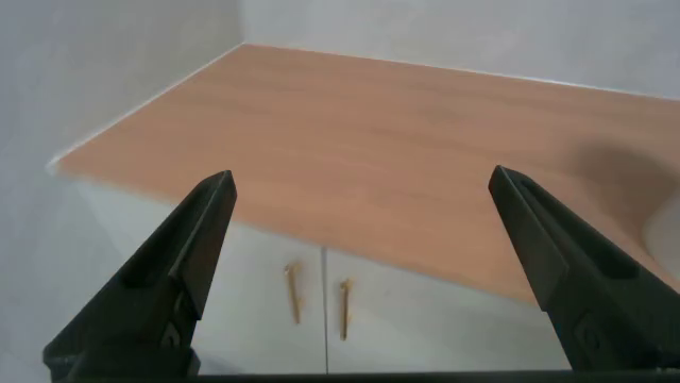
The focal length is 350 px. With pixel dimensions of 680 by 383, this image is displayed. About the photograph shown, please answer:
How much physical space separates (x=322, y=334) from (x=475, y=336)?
0.856ft

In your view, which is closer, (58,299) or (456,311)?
(456,311)

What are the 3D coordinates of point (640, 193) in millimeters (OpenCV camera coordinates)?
(409, 0, 458)

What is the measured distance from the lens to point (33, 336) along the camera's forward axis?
546 millimetres

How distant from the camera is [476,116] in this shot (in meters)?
0.610

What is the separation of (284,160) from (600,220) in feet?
1.386

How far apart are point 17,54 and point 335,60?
56.1 centimetres

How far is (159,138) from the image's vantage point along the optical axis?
1.832 feet

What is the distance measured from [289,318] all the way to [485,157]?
0.407m

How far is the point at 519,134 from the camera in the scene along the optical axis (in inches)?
22.26

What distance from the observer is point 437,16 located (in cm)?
71.6

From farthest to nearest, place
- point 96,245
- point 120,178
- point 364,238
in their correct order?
point 96,245
point 120,178
point 364,238

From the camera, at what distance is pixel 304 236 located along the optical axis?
1.310 ft

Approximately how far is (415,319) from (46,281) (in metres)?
0.572

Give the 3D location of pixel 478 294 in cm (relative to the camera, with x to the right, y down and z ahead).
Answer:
(14.9, 10.7, 36.3)

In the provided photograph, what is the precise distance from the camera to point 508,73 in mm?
746

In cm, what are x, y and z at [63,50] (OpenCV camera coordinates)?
(-40.5, -21.0, 50.1)

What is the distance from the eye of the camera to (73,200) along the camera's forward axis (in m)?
0.555

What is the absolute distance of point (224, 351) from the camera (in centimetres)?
90.0

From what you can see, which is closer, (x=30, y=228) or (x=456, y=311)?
(x=456, y=311)

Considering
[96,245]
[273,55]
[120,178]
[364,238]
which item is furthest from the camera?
[273,55]

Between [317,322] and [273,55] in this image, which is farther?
[273,55]

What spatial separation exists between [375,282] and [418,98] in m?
0.397
